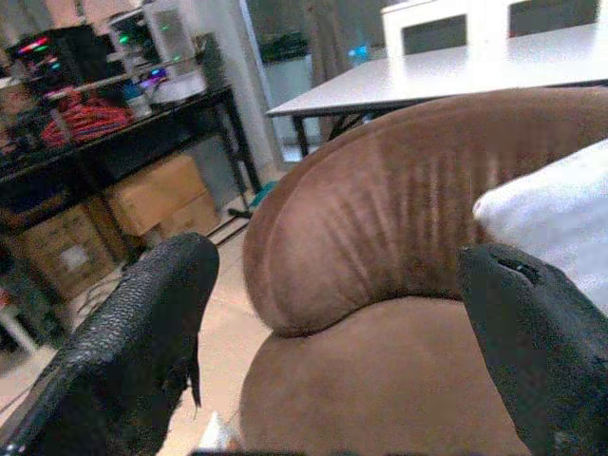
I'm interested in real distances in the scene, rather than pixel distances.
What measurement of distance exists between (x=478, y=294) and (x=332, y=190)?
2.185ft

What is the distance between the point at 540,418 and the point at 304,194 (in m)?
0.685

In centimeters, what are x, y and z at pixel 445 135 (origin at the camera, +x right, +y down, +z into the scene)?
(25.2, -17.3, 71.1)

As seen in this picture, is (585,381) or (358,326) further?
(358,326)

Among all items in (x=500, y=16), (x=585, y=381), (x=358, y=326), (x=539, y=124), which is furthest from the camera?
(x=500, y=16)

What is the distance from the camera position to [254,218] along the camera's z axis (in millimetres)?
768

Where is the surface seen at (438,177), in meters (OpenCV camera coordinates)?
(0.240, -0.096, 0.711)

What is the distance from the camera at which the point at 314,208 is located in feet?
2.428

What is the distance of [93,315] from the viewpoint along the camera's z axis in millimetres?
64

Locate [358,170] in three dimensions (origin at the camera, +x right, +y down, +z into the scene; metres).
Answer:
(0.098, -0.115, 0.756)

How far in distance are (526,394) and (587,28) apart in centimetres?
135.1

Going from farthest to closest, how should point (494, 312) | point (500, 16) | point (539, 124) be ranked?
1. point (500, 16)
2. point (539, 124)
3. point (494, 312)

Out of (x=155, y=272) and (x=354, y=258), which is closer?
(x=155, y=272)

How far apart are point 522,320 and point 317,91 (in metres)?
1.198

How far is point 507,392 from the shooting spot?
7.9 cm

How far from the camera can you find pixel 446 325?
69.9cm

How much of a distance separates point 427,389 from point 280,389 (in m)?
0.244

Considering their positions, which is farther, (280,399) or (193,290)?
(280,399)

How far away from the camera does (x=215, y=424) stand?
2.275 feet

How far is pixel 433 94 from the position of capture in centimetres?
83.5

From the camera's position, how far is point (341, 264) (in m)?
0.762

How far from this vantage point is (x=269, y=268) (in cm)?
71.9

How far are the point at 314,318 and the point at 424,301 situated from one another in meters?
0.223
